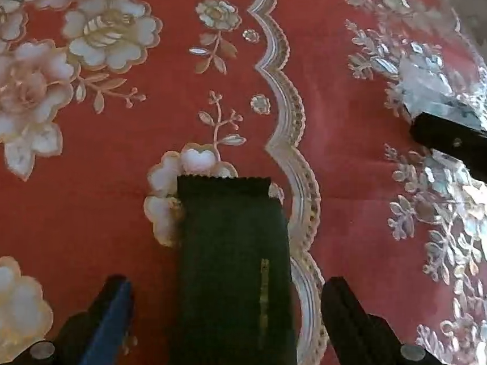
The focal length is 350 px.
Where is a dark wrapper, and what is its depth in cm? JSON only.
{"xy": [232, 299], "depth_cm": 12.3}
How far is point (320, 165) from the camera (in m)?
0.164
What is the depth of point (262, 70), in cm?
17.6
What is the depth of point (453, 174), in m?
0.194
